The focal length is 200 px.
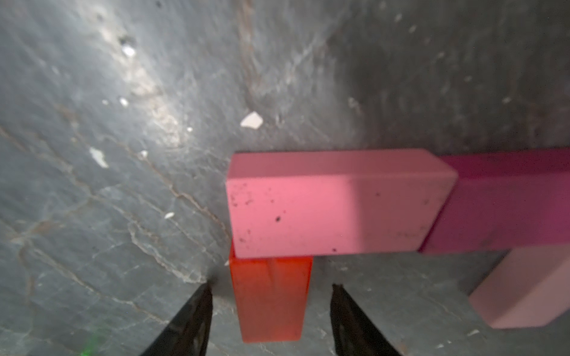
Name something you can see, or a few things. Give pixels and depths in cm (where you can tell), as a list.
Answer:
- magenta block (509, 204): 6.3 cm
- red block (272, 297)
- pale pink block (524, 289)

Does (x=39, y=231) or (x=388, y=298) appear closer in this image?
(x=39, y=231)

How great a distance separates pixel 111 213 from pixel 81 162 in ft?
0.063

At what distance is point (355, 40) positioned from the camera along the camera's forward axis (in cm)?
5.1

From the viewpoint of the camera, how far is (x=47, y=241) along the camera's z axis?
73 millimetres

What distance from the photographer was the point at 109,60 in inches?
1.84

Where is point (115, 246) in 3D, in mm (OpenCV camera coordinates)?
(-68, 26, 77)

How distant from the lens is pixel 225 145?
0.060 m

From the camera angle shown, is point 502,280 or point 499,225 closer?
point 499,225

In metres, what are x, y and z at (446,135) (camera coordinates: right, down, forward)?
(0.050, -0.012, 0.066)

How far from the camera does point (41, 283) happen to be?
0.276ft

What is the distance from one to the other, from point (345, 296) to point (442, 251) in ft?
0.125

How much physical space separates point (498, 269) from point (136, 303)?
17.7cm

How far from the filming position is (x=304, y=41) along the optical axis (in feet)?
0.163

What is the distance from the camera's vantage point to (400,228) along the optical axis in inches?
2.51

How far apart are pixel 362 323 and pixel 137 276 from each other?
0.310 ft

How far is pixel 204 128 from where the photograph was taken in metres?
0.057

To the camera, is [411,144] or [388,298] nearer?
[411,144]
